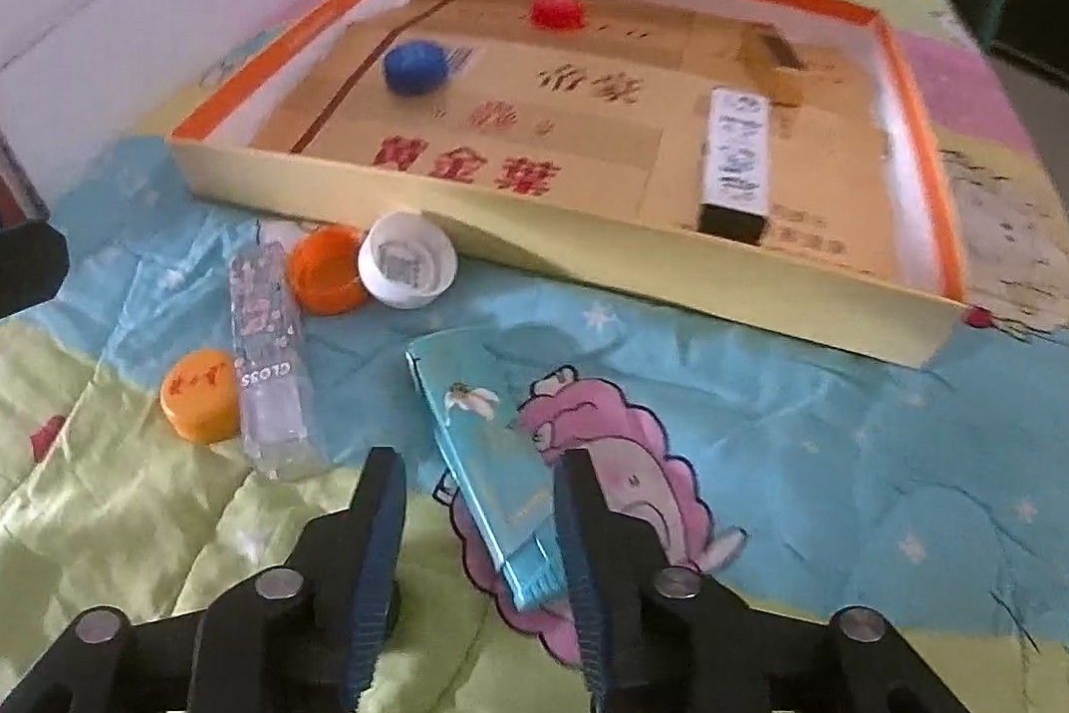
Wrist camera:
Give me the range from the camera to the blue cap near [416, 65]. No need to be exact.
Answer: 0.27 meters
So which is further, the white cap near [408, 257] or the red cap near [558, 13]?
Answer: the red cap
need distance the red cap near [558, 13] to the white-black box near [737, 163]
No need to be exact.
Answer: 0.15 meters
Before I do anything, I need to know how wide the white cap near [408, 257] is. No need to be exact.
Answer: 0.03 meters
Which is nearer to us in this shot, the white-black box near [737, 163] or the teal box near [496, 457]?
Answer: the teal box
